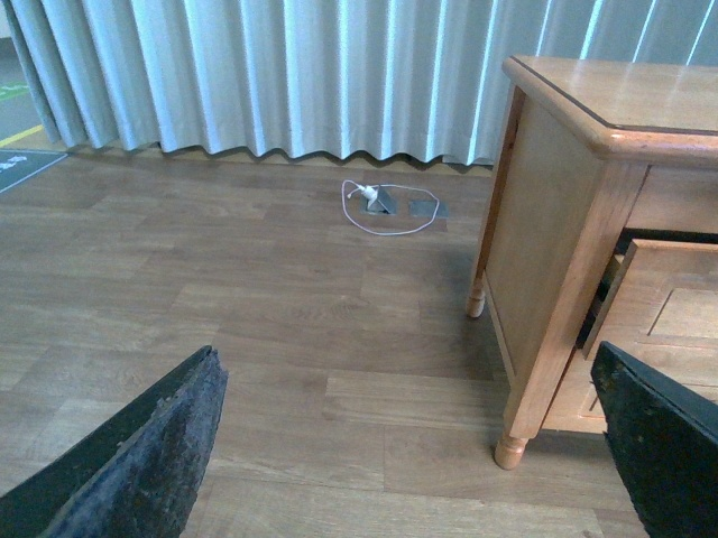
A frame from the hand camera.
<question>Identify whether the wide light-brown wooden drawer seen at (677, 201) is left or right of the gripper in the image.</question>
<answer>Right</answer>
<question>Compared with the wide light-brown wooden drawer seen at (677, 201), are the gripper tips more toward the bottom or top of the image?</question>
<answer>Bottom</answer>
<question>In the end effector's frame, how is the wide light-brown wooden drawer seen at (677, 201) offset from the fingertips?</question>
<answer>279 mm to the right, then 76 mm down, then 302 mm forward</answer>
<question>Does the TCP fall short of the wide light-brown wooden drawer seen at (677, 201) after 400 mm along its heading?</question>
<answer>No</answer>
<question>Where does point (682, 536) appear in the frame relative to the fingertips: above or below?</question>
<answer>Below</answer>
